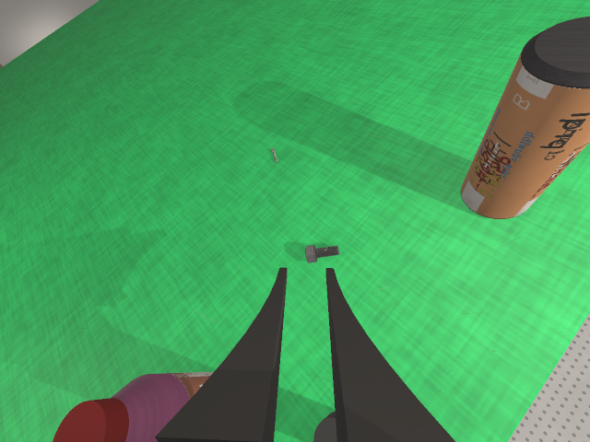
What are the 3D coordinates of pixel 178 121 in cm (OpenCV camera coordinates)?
(-20.2, -17.3, 44.8)

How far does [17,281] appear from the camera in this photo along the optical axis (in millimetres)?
365

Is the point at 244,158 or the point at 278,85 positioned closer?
the point at 244,158

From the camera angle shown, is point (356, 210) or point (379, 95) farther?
point (379, 95)

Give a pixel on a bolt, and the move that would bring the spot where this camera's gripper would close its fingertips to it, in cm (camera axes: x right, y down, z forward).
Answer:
(320, 253), offset (1.8, 0.4, 10.2)

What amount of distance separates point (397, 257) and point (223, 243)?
0.19 metres

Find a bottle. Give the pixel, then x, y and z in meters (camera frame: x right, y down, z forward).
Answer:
(132, 410), at (-0.085, 0.099, 0.135)

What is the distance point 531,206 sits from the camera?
0.22 m

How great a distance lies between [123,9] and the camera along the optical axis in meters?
0.89

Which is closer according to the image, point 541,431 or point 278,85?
point 278,85

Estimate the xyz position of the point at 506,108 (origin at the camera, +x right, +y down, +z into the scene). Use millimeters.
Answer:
(127, -68, 155)

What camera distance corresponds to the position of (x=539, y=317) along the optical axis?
7.36 inches

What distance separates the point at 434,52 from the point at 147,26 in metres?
0.79

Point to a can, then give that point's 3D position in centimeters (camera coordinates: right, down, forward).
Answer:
[534,123], at (13.3, -5.4, 14.5)

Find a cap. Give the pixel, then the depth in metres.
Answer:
(326, 429), 0.166 metres

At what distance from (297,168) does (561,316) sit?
0.27 m

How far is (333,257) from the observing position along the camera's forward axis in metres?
0.25

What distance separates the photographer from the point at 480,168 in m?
0.20

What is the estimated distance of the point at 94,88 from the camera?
2.040 ft

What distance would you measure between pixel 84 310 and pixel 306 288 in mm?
271

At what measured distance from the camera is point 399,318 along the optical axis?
21.1 centimetres
